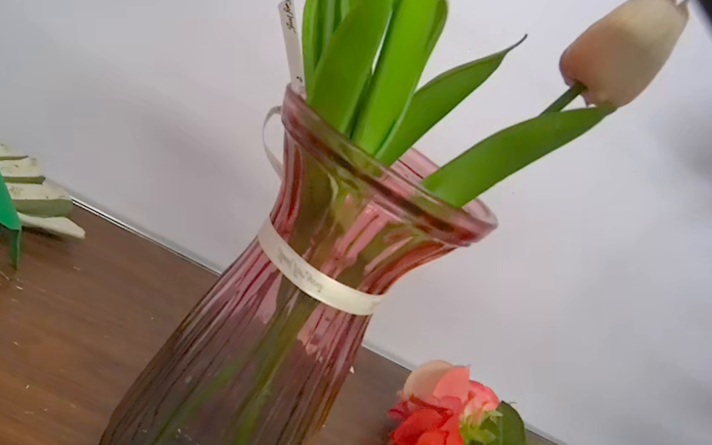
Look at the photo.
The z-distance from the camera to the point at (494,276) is 66cm.
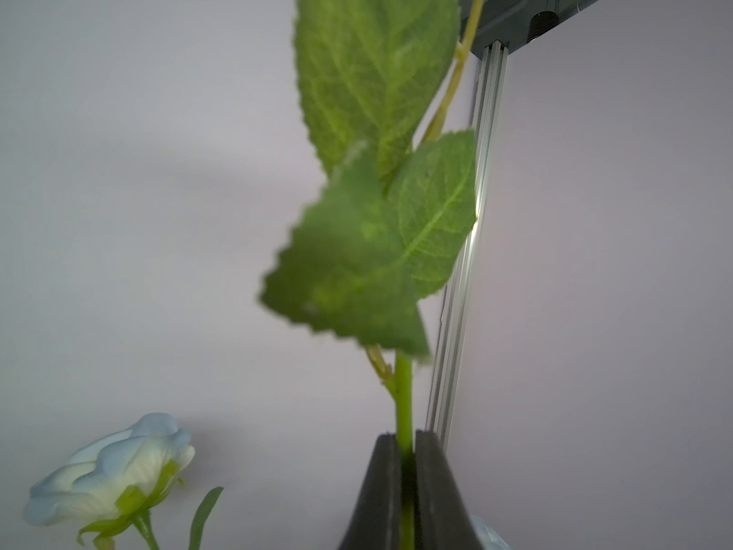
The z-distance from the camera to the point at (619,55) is 39cm.
